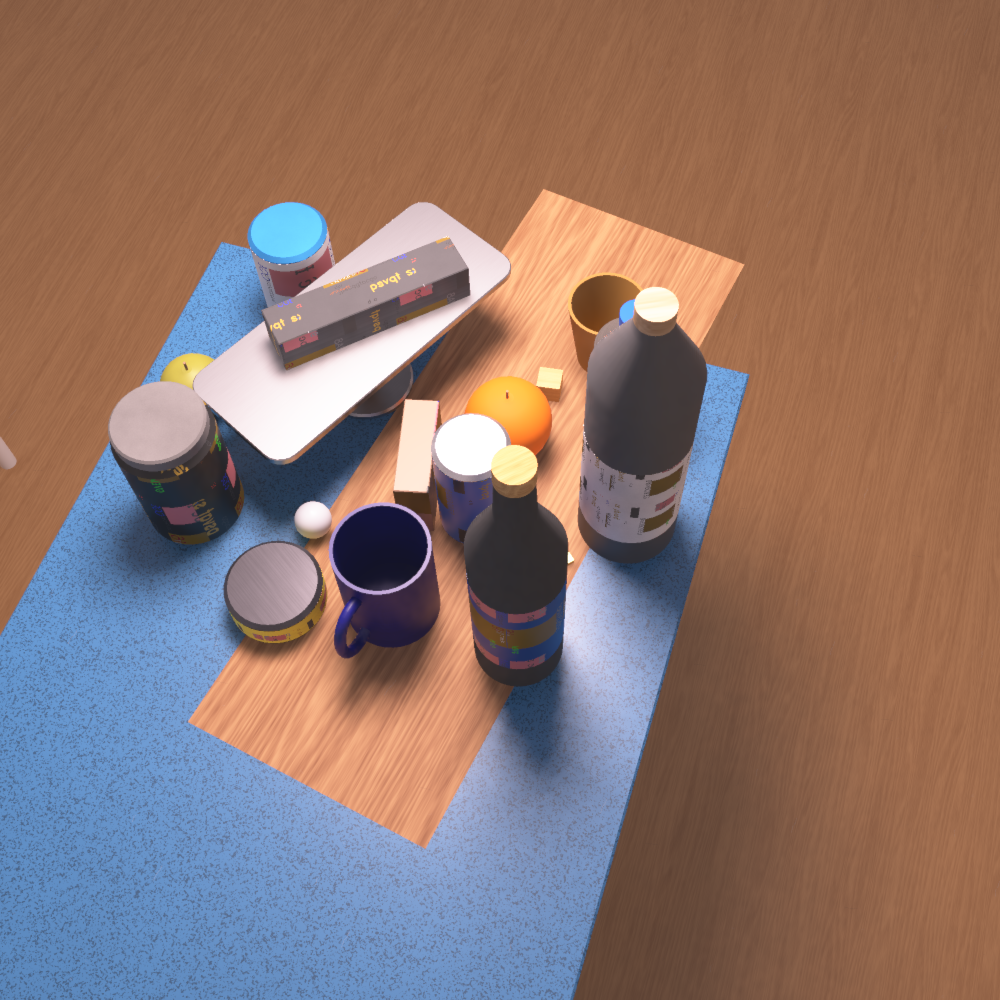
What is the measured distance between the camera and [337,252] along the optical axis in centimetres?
235.3

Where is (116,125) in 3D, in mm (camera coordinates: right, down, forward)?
(-781, -762, 2528)

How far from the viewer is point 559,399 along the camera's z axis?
1.180 m

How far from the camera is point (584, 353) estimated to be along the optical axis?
3.820 ft

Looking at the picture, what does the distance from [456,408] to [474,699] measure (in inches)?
11.46

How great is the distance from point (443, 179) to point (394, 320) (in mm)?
1412

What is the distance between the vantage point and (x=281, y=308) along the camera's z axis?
107.6 cm

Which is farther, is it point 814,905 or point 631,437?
point 814,905

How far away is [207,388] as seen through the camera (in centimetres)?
108.4

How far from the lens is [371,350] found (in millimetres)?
1100

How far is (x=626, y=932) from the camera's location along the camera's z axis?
1.743m

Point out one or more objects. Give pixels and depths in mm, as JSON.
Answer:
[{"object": "box", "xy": [417, 460], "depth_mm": 1069}, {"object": "can", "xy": [275, 592], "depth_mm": 1051}]

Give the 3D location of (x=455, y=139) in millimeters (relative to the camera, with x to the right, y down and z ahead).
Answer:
(-89, -722, 2488)

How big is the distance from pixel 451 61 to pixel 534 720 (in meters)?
1.919

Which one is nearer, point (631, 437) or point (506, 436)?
point (631, 437)

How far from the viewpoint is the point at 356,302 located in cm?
107.7

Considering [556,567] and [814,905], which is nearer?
[556,567]

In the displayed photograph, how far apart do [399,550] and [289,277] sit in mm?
283
